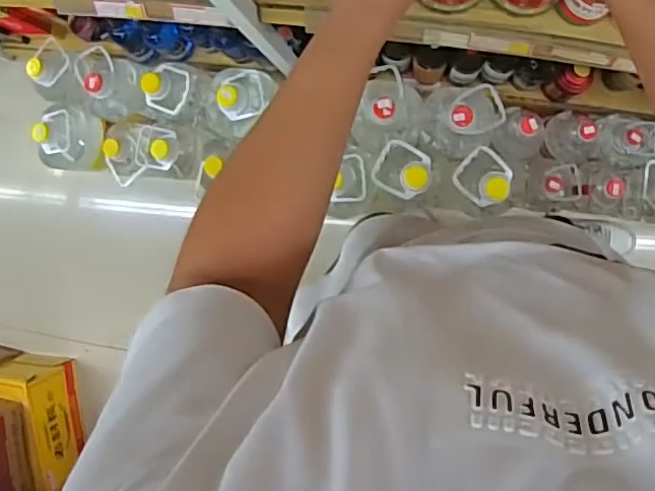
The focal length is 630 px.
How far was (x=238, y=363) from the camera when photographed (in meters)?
0.338

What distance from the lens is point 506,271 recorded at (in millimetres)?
388

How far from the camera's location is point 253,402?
291mm

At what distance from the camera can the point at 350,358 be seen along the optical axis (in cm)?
28.8

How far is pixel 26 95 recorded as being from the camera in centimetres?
171.1

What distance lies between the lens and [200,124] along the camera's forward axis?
4.501 feet

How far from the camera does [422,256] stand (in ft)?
1.383

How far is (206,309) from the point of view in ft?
1.235

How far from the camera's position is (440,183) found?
1.385 metres
